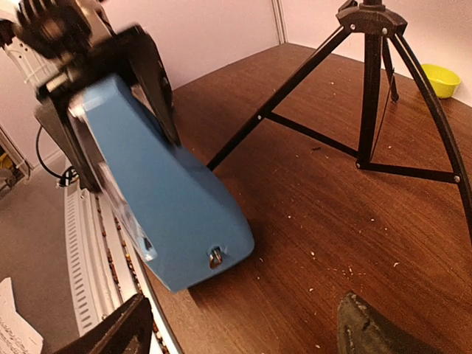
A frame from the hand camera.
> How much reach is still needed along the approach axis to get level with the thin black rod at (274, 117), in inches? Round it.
10in
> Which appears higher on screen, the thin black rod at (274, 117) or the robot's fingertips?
The thin black rod at (274, 117)
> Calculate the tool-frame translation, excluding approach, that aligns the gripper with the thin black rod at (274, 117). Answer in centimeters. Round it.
Right by 4cm; up by 3cm
